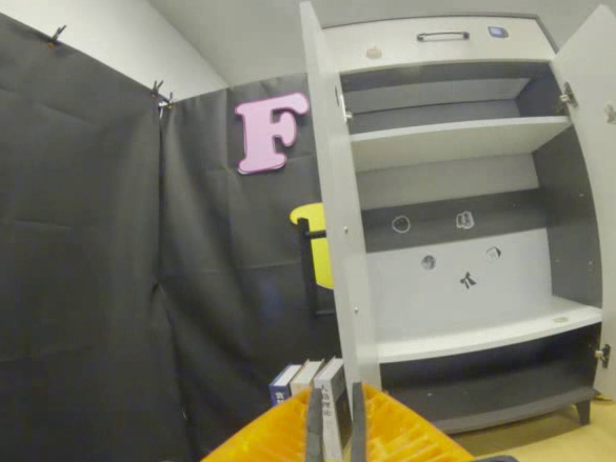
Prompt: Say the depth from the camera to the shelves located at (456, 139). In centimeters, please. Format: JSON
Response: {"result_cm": 64.4}

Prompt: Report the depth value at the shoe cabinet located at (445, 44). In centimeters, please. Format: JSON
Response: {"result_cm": 57.0}

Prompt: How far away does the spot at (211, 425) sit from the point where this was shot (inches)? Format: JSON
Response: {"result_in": 44.6}

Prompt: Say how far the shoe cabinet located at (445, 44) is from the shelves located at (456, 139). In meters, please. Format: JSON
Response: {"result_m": 0.242}

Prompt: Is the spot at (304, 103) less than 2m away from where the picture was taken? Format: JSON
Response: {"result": true}

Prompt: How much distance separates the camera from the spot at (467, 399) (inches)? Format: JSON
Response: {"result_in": 25.1}

